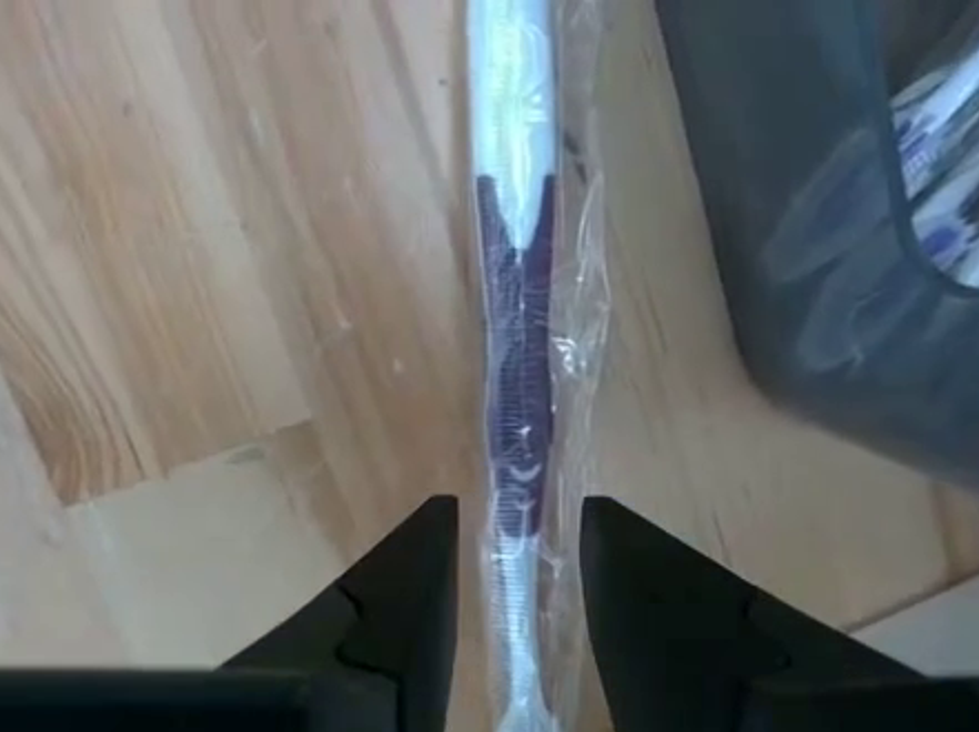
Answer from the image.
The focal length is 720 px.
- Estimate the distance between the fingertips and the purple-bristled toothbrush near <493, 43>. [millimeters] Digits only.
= 77
